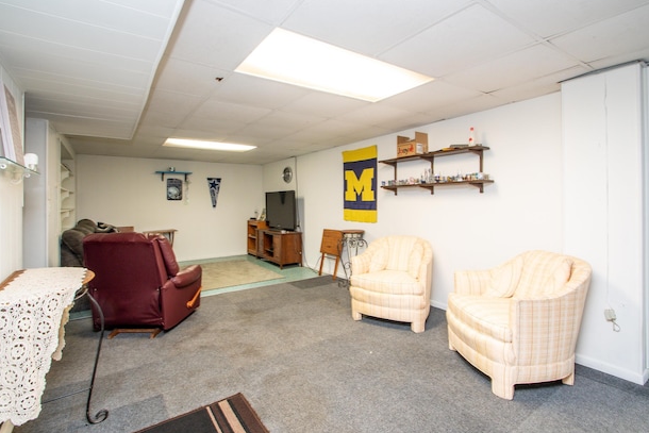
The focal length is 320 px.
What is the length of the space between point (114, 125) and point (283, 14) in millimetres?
2868

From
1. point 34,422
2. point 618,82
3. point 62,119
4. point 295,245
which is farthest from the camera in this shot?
point 295,245

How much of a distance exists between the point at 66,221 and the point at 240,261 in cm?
315

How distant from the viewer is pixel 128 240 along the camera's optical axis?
2.91 m

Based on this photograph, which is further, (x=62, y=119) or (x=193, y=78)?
(x=62, y=119)

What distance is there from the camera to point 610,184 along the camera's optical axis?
2.35m

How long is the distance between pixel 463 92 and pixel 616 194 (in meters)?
1.43

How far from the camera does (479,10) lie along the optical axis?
1652mm

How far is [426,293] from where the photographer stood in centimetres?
328

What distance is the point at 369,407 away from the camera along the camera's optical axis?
2.01 m

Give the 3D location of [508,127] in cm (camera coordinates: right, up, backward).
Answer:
(187, 91, -319)

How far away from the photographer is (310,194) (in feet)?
20.5

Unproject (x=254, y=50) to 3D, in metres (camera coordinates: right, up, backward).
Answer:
(-0.47, 1.13, -2.17)

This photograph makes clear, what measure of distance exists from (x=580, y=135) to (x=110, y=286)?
434 centimetres

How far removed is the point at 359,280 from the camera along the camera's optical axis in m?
3.47

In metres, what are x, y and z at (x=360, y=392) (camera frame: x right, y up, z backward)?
(0.25, -1.22, -2.18)

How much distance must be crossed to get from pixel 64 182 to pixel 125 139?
5.78ft

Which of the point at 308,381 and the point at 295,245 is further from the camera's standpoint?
the point at 295,245

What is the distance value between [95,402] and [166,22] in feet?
7.89

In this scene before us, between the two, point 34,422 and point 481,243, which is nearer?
point 34,422

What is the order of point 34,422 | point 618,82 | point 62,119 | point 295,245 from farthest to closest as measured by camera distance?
1. point 295,245
2. point 62,119
3. point 618,82
4. point 34,422

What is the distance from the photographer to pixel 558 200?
9.27 ft

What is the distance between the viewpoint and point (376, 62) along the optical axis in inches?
99.4
